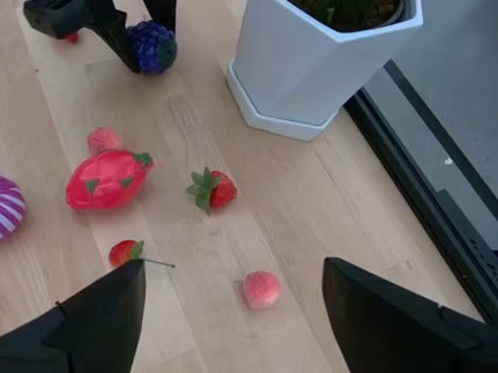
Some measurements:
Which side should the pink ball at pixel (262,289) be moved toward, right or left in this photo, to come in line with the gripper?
Left.
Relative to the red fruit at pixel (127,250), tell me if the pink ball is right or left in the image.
Right.
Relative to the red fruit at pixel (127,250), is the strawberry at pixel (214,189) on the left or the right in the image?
Right.
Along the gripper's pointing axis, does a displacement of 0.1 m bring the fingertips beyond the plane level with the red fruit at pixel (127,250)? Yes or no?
No.
